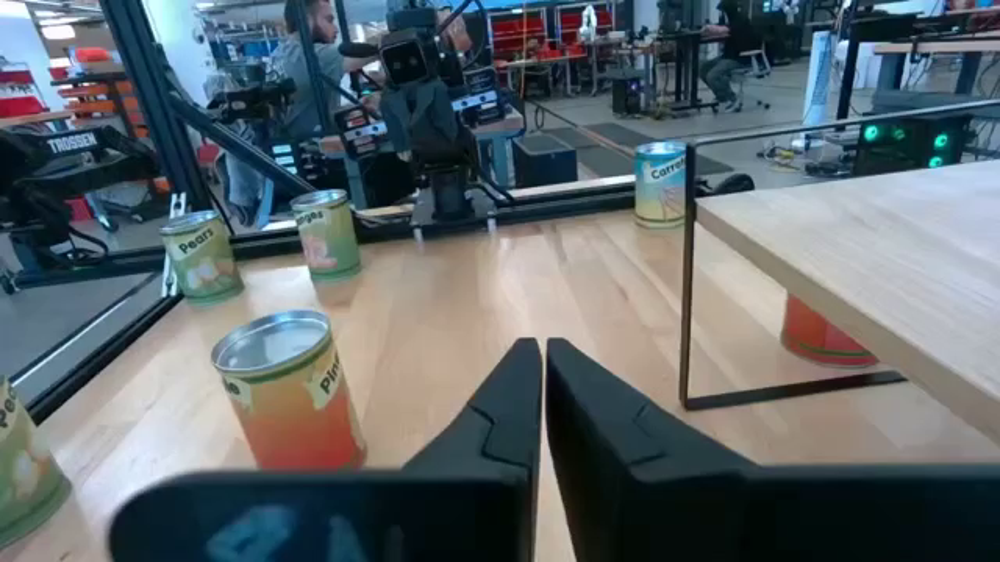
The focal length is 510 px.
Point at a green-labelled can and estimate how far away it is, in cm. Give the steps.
Position in the image: (324, 220)
Opposite edges: (317, 193), (338, 279)
Apparent size = √((338 − 317)² + (279 − 193)²) = 89 px
Physical size ≈ 10.9 cm
Distance = focal length × physical size ÷ apparent size = 510 × 10.9 ÷ 89 = 62.5 cm
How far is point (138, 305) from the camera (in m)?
0.630
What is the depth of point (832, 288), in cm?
17.6
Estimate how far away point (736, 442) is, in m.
0.309
